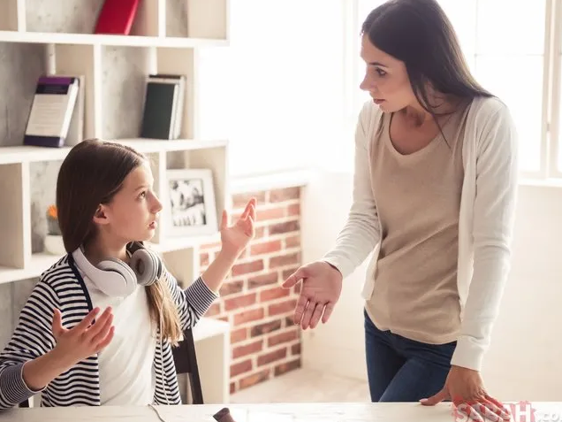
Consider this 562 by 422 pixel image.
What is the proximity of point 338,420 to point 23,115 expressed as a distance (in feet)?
6.10

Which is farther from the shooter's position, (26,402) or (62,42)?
(62,42)

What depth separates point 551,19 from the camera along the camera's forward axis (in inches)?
147

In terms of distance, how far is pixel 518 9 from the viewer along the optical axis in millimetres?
3866

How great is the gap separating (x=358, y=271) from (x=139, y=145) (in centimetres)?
156

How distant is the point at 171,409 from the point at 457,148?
88 centimetres

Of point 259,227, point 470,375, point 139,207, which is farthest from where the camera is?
point 259,227

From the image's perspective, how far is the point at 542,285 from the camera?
12.3 ft

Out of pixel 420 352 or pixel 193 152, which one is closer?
pixel 420 352

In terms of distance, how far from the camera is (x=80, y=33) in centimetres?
326

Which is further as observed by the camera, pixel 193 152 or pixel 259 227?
pixel 259 227

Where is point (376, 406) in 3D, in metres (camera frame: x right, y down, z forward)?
(0.20, 0.40, 1.79)

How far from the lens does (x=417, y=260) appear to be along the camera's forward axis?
83.1 inches

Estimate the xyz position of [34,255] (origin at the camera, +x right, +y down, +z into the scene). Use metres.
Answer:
(-0.86, 0.15, 3.08)

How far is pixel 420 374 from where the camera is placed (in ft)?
6.80

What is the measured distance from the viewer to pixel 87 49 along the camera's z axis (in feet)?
9.77

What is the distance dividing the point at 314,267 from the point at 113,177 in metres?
0.54

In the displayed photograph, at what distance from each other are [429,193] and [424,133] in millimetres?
157

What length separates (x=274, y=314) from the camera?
14.6 ft

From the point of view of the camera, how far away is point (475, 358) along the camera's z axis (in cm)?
186

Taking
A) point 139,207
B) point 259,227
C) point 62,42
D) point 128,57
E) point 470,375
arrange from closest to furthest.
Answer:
point 470,375 → point 139,207 → point 62,42 → point 128,57 → point 259,227

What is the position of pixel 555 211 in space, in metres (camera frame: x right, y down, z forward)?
(1.16, 0.00, 3.69)

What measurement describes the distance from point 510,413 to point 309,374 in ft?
9.49
